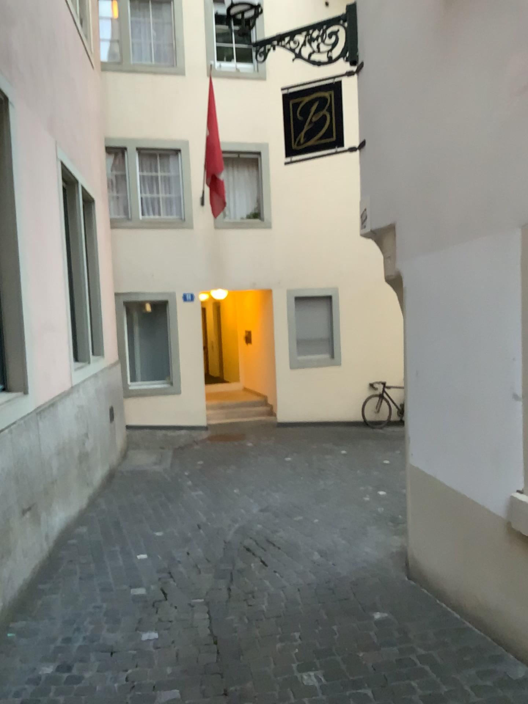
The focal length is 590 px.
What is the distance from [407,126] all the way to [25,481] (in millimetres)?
3285

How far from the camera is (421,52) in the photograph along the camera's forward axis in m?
3.32

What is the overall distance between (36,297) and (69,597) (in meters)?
2.12

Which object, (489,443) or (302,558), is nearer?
(489,443)

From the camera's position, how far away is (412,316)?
3.58 m

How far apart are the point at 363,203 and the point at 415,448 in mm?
1841

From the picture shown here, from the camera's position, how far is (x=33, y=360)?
166 inches

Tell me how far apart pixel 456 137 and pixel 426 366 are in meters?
1.25

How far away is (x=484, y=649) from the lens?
8.99 feet

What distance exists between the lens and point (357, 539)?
4539 millimetres

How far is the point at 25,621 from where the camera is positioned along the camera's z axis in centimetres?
329

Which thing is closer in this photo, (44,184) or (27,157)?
(27,157)

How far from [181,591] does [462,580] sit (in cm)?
169

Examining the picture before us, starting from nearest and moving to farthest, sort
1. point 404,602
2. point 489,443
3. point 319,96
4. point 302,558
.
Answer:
point 489,443 < point 404,602 < point 302,558 < point 319,96

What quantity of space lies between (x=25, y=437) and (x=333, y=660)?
2441 mm

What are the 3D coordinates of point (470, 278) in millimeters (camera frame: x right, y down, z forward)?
(1021, -328, 2895)

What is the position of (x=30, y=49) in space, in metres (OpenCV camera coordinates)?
(-1.76, -2.23, 4.45)

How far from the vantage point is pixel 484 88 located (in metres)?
2.70

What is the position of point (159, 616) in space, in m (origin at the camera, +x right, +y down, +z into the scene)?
(-0.59, 1.54, 3.34)

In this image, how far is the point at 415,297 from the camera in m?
3.55

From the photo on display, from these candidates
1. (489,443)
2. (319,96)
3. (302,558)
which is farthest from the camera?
(319,96)

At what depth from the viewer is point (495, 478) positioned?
9.07ft

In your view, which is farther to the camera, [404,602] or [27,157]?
[27,157]
